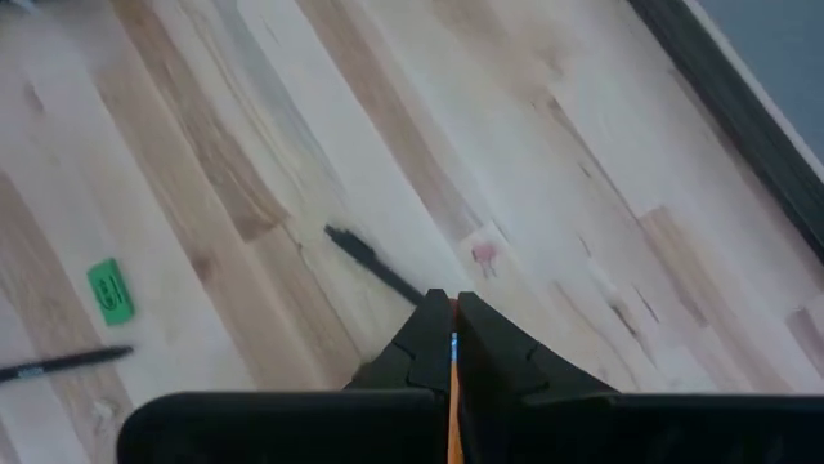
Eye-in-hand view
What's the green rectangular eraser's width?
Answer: 0.024 meters
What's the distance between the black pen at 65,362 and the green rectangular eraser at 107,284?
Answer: 0.065 meters
